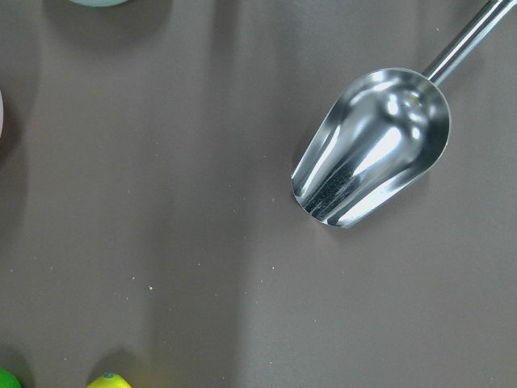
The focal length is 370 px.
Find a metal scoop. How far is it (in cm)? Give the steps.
Location: (383, 133)
Edges: (376, 70), (447, 141)
Size in pixels = √((447 − 376)² + (141 − 70)²) = 100 px
Real size ≈ 8.2 cm
Distance from the camera = focal length × real size / size in pixels = 370 × 8.2 / 100 = 30.3 cm
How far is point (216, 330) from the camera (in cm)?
34.7
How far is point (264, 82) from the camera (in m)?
0.358
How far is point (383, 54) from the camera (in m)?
0.352
